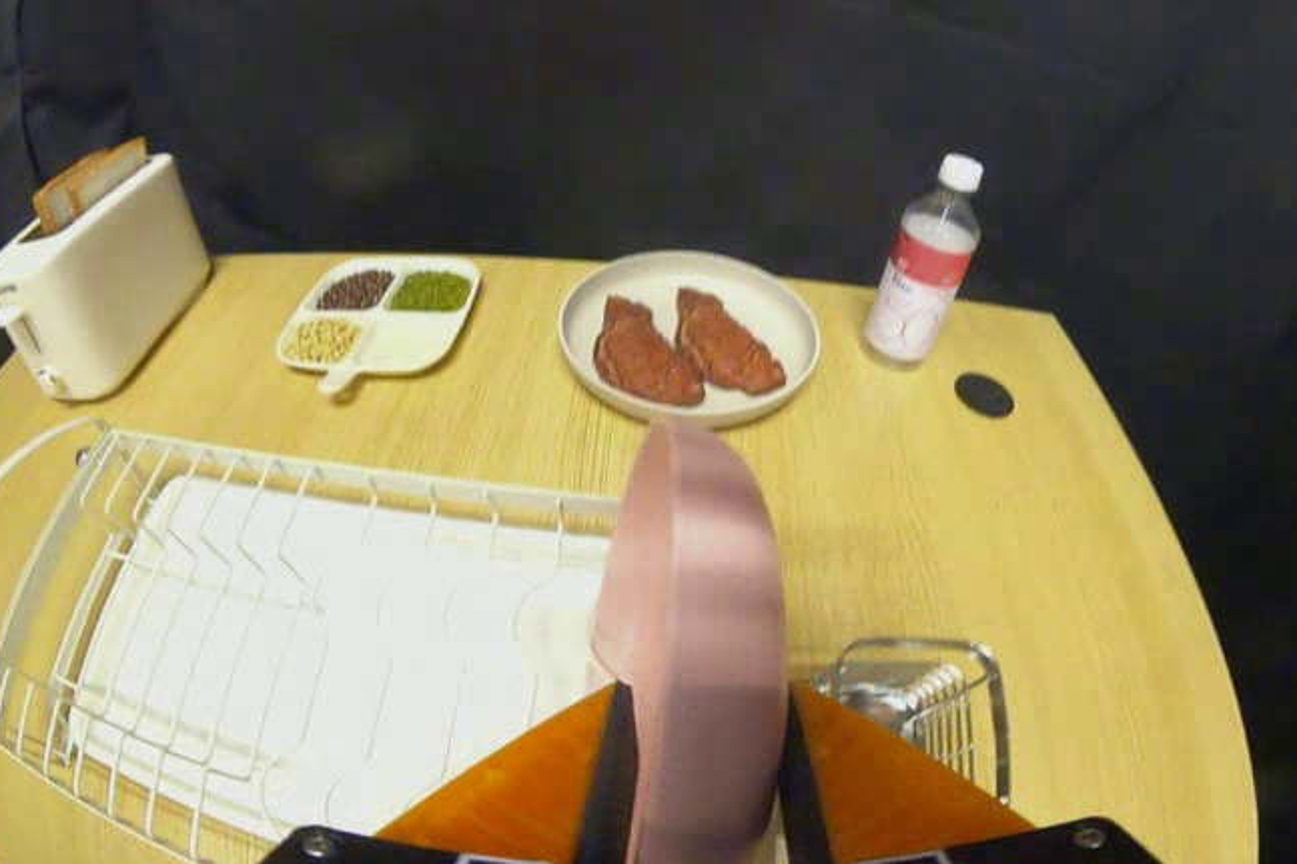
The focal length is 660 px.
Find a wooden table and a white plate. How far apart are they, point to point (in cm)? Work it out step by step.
Wooden table: at (1043, 562), depth: about 37.0 cm
White plate: at (690, 273), depth: about 52.1 cm
Gap in the image plane: about 33.1 cm
Depth gap = 52.1 - 37.0 = 15.1 cm
Straight-line distance = sqrt(gap in the image plane^2 + depth gap^2) = sqrt(33.1^2 + 15.1^2) = 36.4 cm
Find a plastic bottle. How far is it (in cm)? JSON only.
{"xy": [927, 263], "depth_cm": 41.5}
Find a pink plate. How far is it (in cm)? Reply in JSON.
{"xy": [690, 620], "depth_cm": 11.4}
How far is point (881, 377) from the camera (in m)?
0.477
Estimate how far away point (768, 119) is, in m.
0.495
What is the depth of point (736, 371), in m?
0.445
